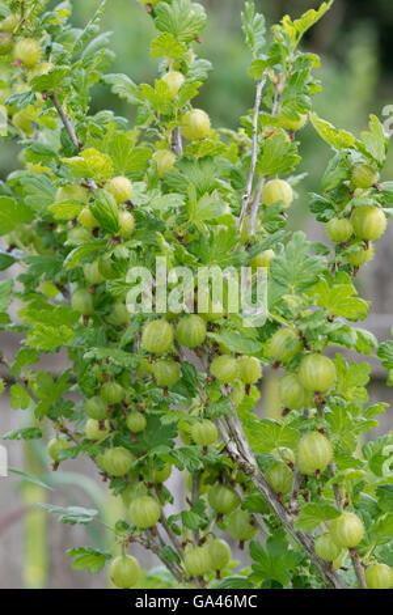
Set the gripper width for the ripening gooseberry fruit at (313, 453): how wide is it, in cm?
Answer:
1.8 centimeters
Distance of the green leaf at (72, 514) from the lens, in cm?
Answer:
70.9 centimeters
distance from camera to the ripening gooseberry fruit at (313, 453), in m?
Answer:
0.598 meters
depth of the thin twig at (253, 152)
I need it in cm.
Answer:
64.7 centimeters
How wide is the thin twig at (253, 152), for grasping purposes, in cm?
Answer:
0.3 centimeters
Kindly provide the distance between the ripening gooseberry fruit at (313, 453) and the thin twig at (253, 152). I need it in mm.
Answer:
171 millimeters
